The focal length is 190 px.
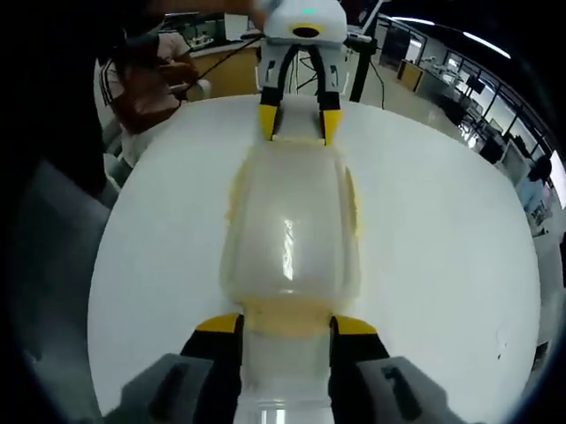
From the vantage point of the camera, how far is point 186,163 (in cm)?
20.5

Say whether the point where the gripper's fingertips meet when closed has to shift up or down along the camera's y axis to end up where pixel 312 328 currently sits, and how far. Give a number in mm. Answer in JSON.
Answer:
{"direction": "down", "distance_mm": 22}

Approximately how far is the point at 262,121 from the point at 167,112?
1.996 feet

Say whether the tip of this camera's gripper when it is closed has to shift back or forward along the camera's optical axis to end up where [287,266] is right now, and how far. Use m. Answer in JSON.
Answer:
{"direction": "forward", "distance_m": 0.019}

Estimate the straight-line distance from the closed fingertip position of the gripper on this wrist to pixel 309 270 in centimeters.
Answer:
2.8

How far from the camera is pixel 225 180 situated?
0.629 ft

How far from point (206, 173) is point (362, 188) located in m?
0.178

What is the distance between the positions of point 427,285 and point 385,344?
77mm

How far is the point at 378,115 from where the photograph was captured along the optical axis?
11.34 inches

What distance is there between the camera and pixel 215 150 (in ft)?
0.708

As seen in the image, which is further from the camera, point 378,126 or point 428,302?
point 378,126

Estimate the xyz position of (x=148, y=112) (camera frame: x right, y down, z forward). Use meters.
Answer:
(-0.515, -0.431, 0.464)

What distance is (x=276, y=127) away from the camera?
0.787ft

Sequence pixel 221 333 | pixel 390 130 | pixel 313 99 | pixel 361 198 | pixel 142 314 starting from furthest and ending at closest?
pixel 313 99 → pixel 390 130 → pixel 361 198 → pixel 142 314 → pixel 221 333

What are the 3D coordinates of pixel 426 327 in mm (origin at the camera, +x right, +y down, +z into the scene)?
(140, 100, 122)

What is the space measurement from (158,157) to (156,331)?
0.748 ft

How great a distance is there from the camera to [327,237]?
16.0 centimetres

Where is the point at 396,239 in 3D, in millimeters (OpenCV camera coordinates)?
(115, 14, 165)

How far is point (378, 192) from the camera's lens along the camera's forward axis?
19.2 centimetres

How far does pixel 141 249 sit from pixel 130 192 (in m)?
0.099

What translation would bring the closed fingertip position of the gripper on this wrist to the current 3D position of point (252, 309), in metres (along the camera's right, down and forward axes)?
(-0.035, 0.009, 0.003)

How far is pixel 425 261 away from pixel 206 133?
32.9cm

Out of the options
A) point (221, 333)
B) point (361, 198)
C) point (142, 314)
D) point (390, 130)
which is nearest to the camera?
point (221, 333)

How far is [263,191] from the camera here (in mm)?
184

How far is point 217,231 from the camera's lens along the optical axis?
0.164 meters

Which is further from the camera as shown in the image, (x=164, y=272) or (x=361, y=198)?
(x=361, y=198)
